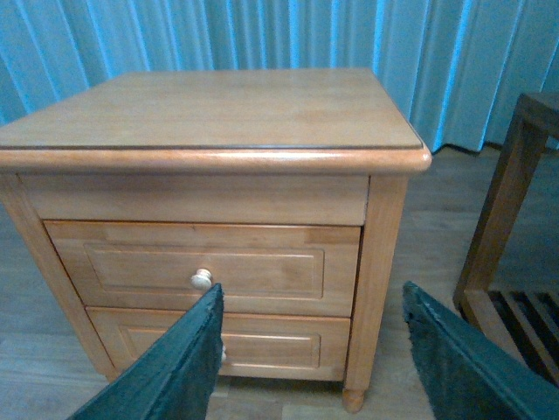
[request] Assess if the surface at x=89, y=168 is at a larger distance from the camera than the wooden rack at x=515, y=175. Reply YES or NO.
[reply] NO
